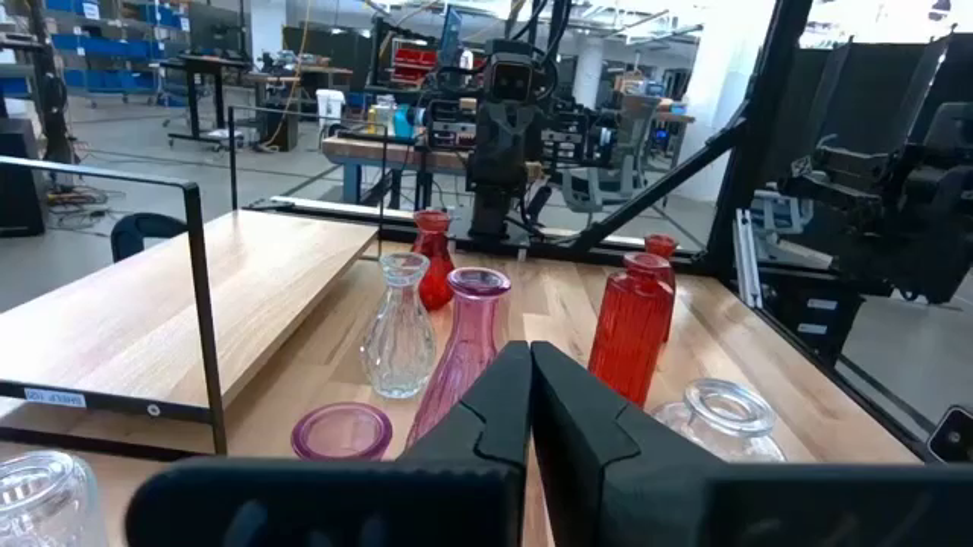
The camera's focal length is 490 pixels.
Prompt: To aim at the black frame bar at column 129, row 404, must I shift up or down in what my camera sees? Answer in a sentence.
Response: As shown by the wrist cam, the gripper reaches the black frame bar at column 129, row 404 in aim by moving down.

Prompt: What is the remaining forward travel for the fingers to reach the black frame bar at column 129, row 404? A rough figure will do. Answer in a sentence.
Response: Only counting the approach direction, the black frame bar at column 129, row 404 is forward of the fingertip plane by 15 centimetres.

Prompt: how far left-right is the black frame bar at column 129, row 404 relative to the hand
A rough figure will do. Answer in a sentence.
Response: The left-right offset of the black frame bar at column 129, row 404 with respect to the end effector is 22 centimetres left.

